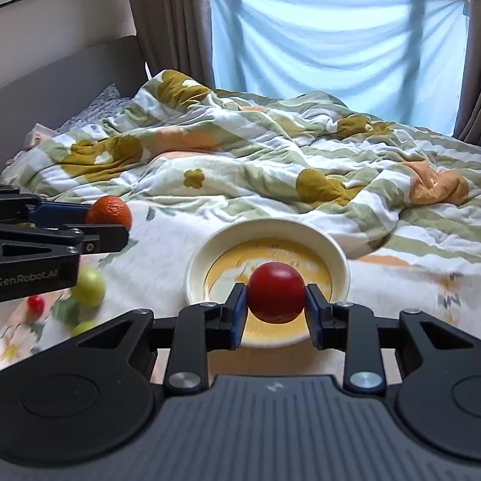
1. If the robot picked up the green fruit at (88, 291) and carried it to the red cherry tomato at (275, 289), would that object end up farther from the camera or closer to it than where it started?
closer
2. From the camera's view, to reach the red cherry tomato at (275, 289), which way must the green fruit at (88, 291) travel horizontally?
right
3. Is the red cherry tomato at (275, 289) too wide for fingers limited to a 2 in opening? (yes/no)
No
